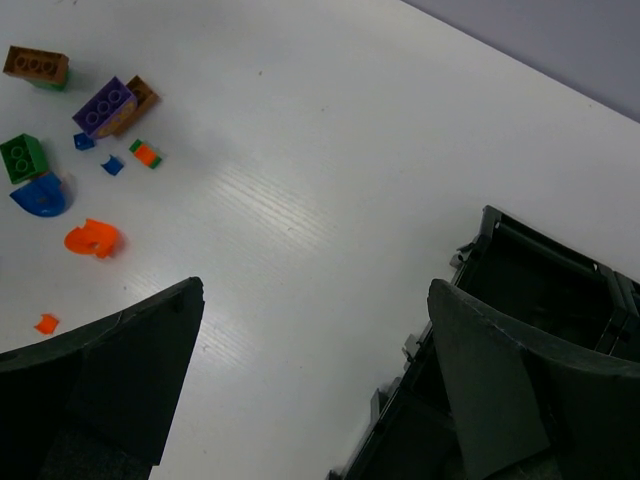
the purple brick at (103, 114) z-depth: 39.9 centimetres.
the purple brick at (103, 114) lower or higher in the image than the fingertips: Higher.
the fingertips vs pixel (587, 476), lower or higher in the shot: Higher.
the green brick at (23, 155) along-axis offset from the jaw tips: 24.9 centimetres.
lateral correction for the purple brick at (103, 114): Left.
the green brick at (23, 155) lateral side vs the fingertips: Left.
